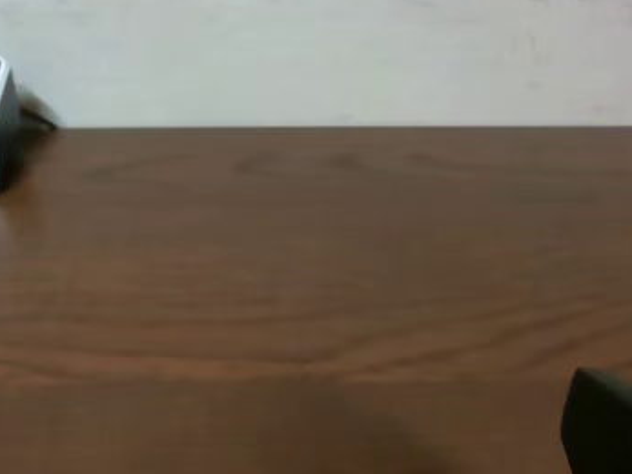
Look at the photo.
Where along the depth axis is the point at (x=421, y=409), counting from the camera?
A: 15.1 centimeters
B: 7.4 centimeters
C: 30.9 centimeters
C
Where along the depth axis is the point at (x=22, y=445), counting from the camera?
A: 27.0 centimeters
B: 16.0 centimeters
A
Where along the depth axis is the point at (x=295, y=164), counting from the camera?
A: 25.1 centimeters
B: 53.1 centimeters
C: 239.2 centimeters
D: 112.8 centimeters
B
